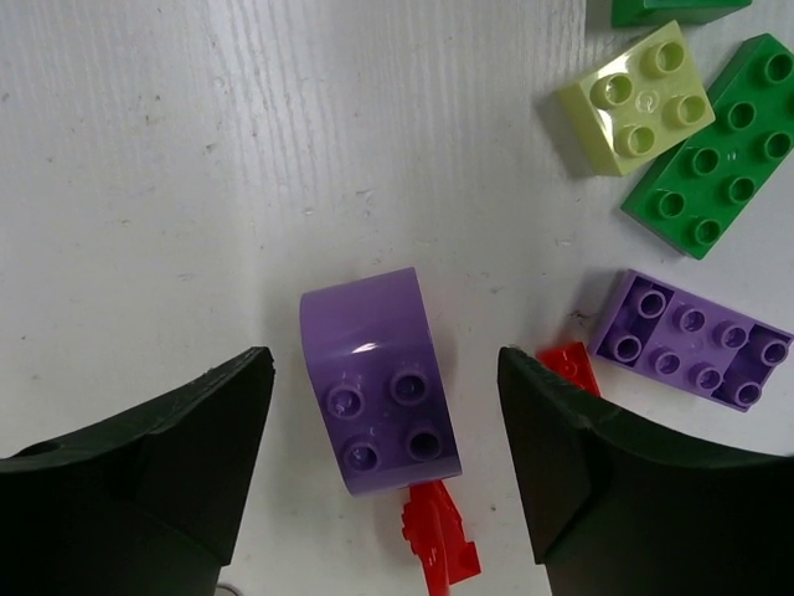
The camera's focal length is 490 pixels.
**Question:** the purple lego at pixel (365, 332) broader than 1 centimeter
**Answer:** Yep.

**Question:** Before I go further, how long is the purple lego at pixel (365, 332)?
**Answer:** 5.5 centimeters.

**Question:** how far between the purple lego at pixel (365, 332) and the small green brick at pixel (690, 195)
**Answer:** 11.8 centimeters.

